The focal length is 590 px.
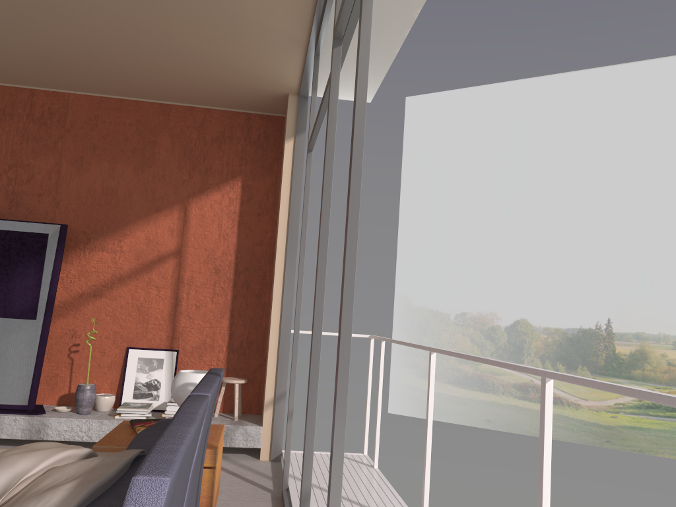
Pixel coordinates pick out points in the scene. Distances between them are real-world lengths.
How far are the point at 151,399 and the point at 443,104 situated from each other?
20.1m

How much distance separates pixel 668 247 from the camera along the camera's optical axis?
1840 cm

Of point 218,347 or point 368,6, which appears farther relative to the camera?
point 218,347

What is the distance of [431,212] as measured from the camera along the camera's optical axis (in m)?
22.8

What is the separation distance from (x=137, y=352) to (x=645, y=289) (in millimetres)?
17599

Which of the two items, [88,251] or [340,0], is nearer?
[340,0]

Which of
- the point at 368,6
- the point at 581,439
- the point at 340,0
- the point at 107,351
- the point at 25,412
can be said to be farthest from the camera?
the point at 581,439

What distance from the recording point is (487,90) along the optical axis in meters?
22.2

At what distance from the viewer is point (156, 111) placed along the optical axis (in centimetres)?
559

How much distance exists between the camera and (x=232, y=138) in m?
5.67

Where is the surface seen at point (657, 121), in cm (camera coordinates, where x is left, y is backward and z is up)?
(-1037, -1902, 428)

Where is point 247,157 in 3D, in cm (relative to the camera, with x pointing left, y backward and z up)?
(88, -567, 93)

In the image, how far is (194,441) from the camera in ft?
4.89

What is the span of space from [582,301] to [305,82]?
17176mm

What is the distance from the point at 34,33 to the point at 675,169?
19.3 meters

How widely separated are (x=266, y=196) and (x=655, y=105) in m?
17.9

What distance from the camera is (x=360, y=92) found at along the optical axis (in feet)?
6.30

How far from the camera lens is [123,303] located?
17.6ft

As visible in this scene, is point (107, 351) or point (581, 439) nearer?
point (107, 351)

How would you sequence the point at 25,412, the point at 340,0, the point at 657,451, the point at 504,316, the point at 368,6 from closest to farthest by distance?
the point at 368,6
the point at 340,0
the point at 25,412
the point at 657,451
the point at 504,316

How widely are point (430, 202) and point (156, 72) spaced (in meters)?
18.7

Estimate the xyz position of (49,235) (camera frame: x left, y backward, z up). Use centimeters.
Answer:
(245, -497, 15)

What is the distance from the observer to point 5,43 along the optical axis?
15.0ft
